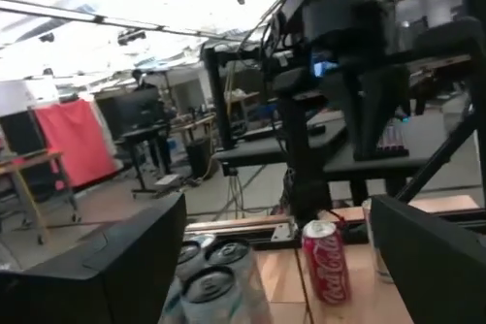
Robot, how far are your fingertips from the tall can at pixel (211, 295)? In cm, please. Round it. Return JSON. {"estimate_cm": 21}
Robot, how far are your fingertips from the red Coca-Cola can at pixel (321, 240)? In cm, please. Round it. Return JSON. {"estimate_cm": 40}
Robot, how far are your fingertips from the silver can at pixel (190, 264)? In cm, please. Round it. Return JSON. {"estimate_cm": 28}
